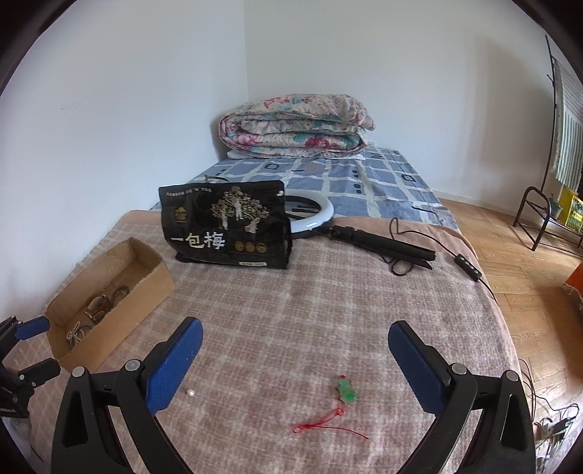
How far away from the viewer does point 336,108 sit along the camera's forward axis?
0.828 m

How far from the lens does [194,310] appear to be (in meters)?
0.313

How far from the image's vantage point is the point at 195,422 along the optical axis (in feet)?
0.596

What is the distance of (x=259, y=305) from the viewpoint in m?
0.322

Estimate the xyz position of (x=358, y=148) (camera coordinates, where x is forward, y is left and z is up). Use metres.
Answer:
(0.962, -0.313, 0.501)

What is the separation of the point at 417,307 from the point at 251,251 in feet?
0.918

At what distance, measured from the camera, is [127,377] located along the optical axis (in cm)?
5.5

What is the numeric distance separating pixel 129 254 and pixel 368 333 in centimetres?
47.5

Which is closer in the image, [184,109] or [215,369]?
[215,369]

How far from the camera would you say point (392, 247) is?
38.9 centimetres

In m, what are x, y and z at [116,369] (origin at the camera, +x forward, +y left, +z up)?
(0.217, 0.257, -0.169)

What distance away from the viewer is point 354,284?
349mm

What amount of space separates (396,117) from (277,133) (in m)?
0.840

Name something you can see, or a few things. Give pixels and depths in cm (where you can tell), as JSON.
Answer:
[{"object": "pearl", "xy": [190, 393], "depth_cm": 20.7}, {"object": "box", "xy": [120, 327], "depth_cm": 24.8}, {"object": "black snack bag", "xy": [226, 226], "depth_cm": 36.1}, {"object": "folded floral quilt", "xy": [295, 127], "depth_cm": 94.4}, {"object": "pendant", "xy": [346, 390], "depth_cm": 21.5}, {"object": "ring light", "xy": [320, 215]}]

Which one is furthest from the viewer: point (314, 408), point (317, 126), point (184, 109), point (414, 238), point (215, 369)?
point (317, 126)

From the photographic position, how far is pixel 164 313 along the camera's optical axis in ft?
1.008

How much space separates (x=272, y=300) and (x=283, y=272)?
6.4 centimetres

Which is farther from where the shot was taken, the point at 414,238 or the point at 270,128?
the point at 270,128
